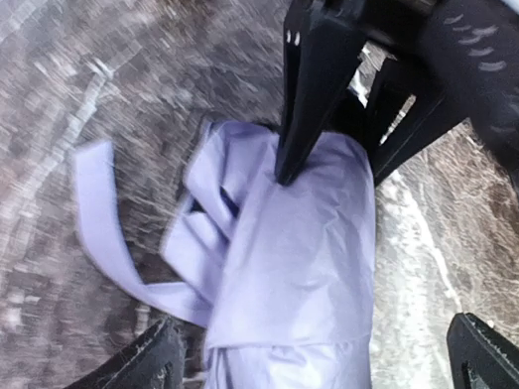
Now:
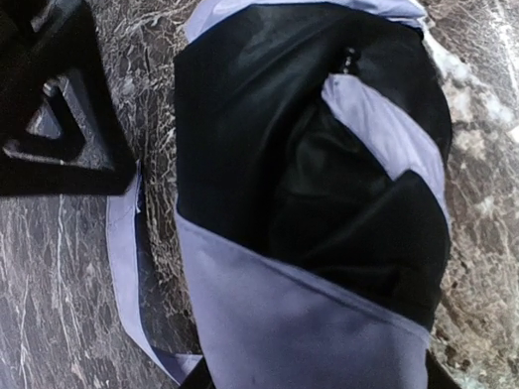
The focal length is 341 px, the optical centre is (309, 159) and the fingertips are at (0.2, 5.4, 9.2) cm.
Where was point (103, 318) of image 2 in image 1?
[73, 240]
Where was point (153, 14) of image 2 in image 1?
[223, 65]
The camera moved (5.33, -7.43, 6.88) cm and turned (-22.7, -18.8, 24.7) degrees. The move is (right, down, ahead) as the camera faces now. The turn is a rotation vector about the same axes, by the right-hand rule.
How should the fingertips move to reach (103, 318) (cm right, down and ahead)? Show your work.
In image 1: (73, 240)
Lens distortion: significant, but it mostly cancels in the depth
Without the rotation = (73, 240) rotated by (22.7, 18.8, -24.7) degrees = (235, 158)
Shift in y = 158 - 318 = -160 px
Pixels from centre = 158 - 159 = -1 px
Depth = (focal length * move down - pixels from centre * move ahead) / shift = (341 * (-7.43) - (-1) * 6.88) / (-160) = (-2533.63 - (-6.88)) / (-160) = -2526.75 / (-160) = 15.8 cm
Right of the camera: about -11.9 cm
Down from the camera: about 9.2 cm
From the fingertips = (right, down, depth) - fingertips = (-11.9, 9.2, 15.8) - (0.2, 5.4, 9.2) = (-12.1, 3.8, 6.6) cm
Between the fingers? no
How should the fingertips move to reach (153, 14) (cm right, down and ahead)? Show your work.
In image 1: (223, 65)
Lens distortion: too large to triangulate
Depth: about 17.0 cm
Right of the camera: about -9.0 cm
Down from the camera: about -8.3 cm
From the fingertips = (right, down, depth) - fingertips = (-9.0, -8.3, 17.0) - (0.2, 5.4, 9.2) = (-9.2, -13.7, 7.8) cm
Between the fingers? no
